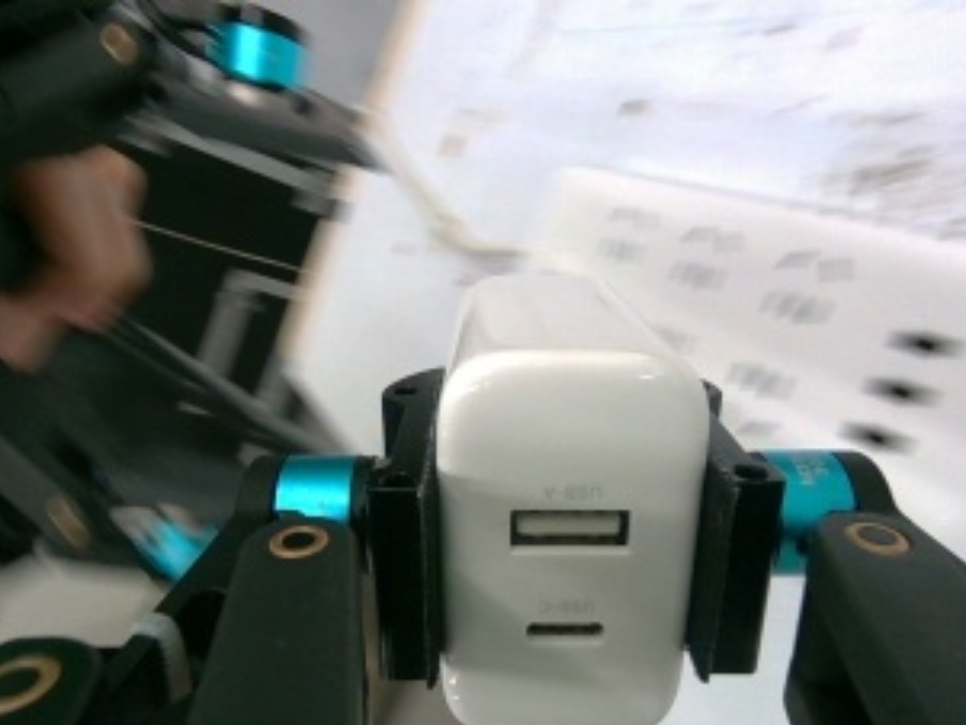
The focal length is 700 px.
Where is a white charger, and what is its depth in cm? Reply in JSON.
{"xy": [572, 405], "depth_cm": 7.8}
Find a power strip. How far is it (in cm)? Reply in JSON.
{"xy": [893, 344], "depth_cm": 19.0}
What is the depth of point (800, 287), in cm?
21.6
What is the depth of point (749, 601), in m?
0.08
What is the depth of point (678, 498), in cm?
8.1
